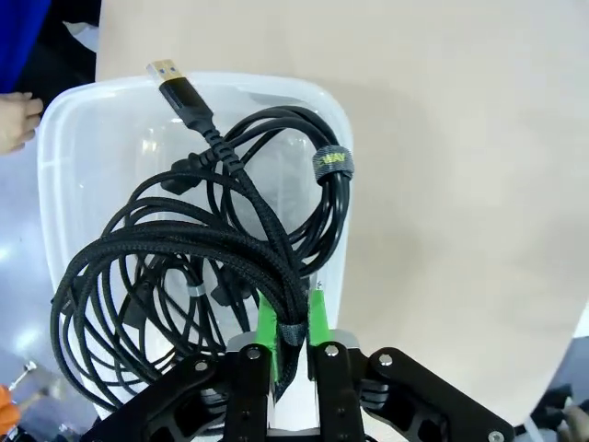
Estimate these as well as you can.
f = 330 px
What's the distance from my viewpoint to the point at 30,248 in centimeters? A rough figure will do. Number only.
138

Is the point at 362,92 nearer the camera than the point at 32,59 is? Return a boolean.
True

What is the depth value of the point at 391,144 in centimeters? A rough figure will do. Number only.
28

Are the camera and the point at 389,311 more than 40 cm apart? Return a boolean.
False

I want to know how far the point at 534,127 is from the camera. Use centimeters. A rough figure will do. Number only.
26

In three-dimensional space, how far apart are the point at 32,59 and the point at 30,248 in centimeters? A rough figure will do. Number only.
149

